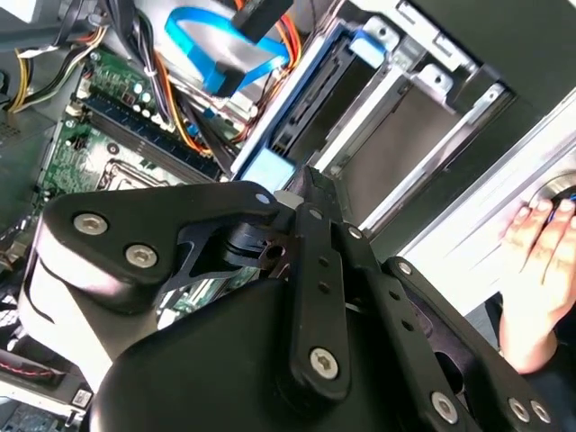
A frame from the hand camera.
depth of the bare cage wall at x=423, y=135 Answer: 23.8 cm
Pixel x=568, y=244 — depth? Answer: 33.9 cm
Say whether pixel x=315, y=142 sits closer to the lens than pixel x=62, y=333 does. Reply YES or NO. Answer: NO
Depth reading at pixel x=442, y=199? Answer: 18.6 cm
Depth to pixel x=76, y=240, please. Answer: 6.9 cm
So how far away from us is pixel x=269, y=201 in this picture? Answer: 11.9 cm
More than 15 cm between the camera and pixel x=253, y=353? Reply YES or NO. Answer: NO
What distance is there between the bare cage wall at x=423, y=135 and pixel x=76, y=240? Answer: 22.3 cm
